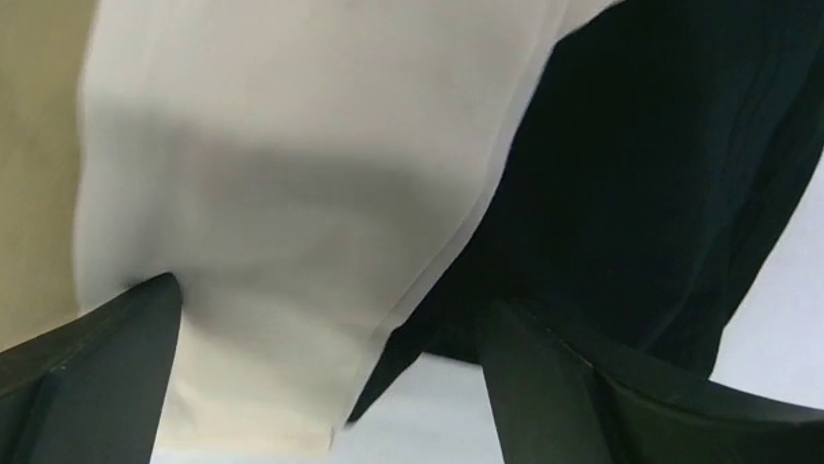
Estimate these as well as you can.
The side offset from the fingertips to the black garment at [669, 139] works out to seven centimetres to the right.
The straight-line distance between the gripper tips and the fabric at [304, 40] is seven centimetres.
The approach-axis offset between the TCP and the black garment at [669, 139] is one centimetre.
